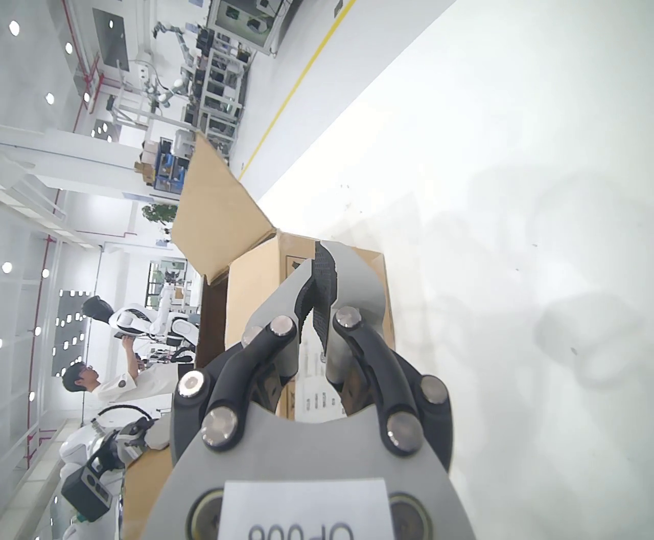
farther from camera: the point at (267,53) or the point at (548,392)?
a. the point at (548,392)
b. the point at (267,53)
b
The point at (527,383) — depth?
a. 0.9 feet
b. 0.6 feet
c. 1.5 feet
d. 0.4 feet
b
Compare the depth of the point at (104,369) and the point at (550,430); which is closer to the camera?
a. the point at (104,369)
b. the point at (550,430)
b
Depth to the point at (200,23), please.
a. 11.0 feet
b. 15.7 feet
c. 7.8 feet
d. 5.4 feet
b
